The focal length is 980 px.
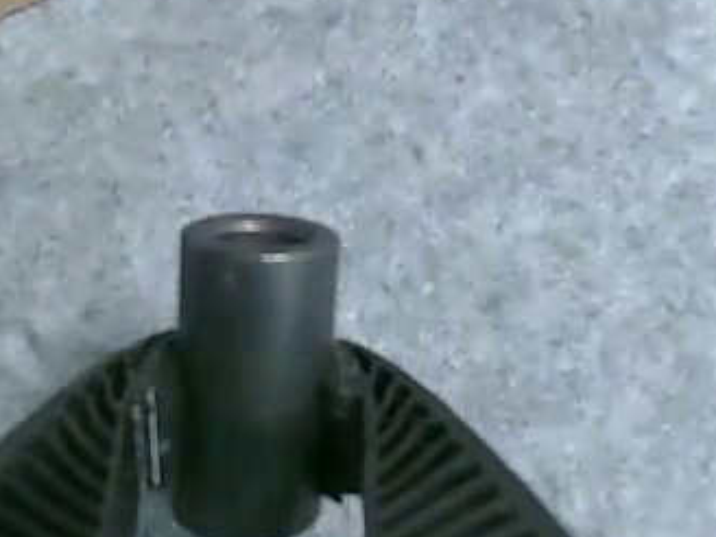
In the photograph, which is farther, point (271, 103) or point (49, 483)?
point (271, 103)

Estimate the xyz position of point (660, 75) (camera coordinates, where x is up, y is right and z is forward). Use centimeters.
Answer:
(3.4, 5.3, 17.3)

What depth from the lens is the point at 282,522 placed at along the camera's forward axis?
4.59 inches

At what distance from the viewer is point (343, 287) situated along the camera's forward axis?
168mm

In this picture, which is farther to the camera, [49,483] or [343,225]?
[343,225]

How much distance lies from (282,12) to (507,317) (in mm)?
73

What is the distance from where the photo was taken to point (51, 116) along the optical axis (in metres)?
0.187

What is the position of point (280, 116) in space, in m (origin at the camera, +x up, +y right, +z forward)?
(0.028, -0.014, 0.179)

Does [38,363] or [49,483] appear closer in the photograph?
[49,483]

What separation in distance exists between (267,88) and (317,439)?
0.275ft

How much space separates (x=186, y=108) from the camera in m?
0.183

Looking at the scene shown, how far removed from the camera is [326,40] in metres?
0.184

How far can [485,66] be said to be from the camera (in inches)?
7.00

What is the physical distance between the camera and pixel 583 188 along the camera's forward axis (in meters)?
0.169

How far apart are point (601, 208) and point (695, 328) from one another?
0.024m

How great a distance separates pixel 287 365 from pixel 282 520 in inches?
0.73

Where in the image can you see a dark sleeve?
[249,308]

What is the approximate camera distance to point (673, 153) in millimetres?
169
